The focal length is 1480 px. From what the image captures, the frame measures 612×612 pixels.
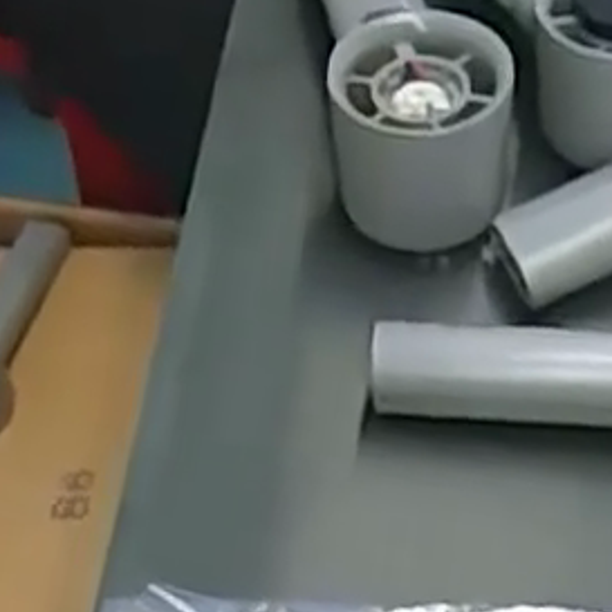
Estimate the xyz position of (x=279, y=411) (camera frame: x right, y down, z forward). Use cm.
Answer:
(-0.9, 3.5, 49.6)

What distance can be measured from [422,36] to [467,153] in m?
0.049

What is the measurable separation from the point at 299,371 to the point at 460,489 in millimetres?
68

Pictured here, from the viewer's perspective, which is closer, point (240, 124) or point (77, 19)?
point (240, 124)

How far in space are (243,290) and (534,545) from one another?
0.130m

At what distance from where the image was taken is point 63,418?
3.185 feet

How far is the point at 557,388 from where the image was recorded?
43.4 centimetres

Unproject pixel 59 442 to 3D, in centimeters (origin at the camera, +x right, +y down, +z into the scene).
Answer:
(-15.9, 8.9, 96.4)

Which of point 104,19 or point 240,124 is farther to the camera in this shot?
point 104,19

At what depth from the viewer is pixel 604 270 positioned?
0.473 metres

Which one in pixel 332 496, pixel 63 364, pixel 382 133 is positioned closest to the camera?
pixel 382 133

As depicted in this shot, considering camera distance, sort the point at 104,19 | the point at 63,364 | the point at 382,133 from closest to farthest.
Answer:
the point at 382,133, the point at 104,19, the point at 63,364

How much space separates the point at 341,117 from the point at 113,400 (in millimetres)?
551

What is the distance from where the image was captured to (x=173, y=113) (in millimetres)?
835

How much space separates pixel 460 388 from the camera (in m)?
0.440

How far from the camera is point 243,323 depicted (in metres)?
0.504

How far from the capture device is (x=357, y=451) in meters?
0.492

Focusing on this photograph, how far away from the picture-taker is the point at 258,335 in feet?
1.653

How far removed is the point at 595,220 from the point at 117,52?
0.438 m

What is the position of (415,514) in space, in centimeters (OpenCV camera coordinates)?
(3.6, 6.8, 48.1)

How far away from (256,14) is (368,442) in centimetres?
15.6

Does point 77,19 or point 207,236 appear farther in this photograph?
point 77,19

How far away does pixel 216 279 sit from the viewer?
0.504m
